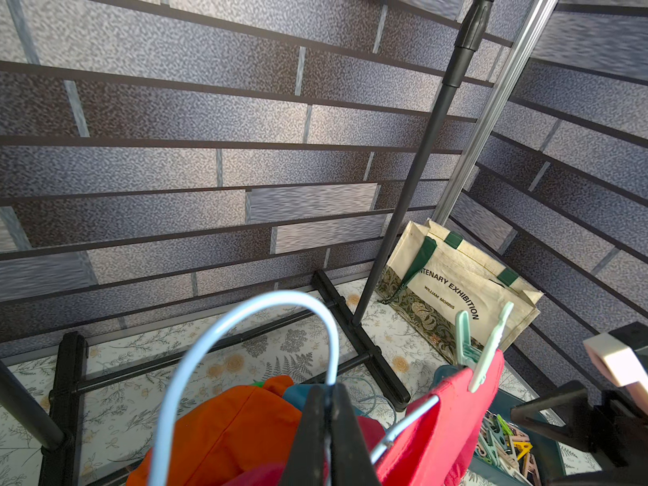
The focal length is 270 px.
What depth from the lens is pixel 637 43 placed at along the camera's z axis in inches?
20.19

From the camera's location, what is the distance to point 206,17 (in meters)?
0.39

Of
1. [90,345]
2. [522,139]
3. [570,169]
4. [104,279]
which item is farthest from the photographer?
[522,139]

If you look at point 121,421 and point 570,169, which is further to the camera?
point 570,169

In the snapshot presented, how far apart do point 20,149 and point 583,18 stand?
1037 millimetres

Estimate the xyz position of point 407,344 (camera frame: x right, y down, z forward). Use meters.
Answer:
(0.217, 0.248, 0.713)

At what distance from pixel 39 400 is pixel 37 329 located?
128mm

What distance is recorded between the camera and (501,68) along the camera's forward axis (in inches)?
27.32

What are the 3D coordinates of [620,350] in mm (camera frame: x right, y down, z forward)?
(246, 84, 227)

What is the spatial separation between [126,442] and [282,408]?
27.5 centimetres

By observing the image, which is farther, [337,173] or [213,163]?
[337,173]

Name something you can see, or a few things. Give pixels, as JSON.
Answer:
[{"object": "hanger", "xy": [267, 296]}]

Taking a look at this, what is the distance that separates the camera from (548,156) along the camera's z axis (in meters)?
0.65

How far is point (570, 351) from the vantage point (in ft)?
2.15

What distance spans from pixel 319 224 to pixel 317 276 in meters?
0.16

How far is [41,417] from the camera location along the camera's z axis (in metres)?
0.36

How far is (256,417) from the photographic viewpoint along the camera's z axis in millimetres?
402

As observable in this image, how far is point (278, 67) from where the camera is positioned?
1.524 ft
